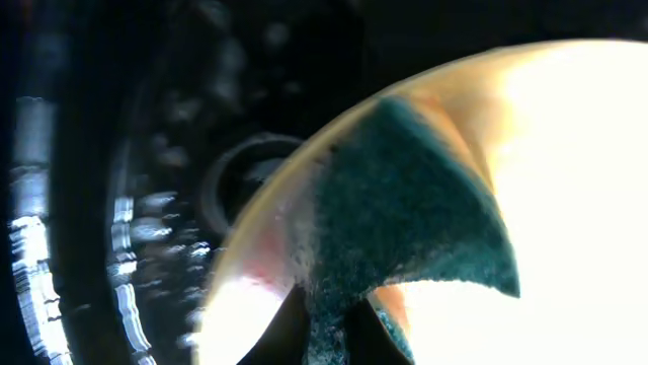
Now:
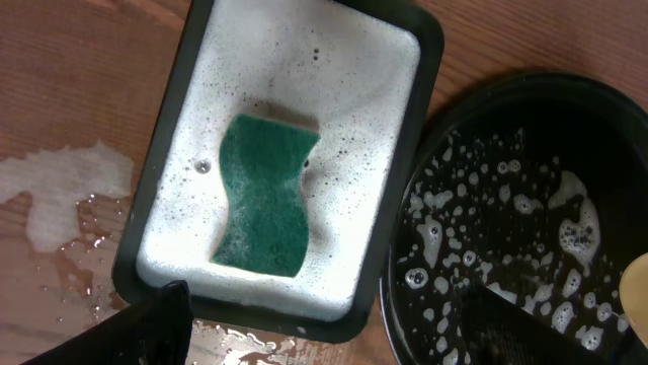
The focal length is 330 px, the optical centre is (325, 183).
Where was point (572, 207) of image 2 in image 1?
out of view
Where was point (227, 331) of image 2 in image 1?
out of view
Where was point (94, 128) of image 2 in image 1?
out of view
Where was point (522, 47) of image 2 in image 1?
out of view
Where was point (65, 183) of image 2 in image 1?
out of view
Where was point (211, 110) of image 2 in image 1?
out of view
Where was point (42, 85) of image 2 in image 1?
out of view
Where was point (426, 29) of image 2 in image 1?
out of view
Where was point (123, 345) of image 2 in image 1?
on the gripper
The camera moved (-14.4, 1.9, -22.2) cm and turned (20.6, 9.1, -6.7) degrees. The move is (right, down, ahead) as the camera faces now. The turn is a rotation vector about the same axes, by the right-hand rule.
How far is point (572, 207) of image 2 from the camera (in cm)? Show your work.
In image 1: out of view, so can't triangulate
Depth by eye ≈ 33.9 cm
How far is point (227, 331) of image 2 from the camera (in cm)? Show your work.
In image 1: out of view, so can't triangulate
Depth by eye ≈ 27.5 cm
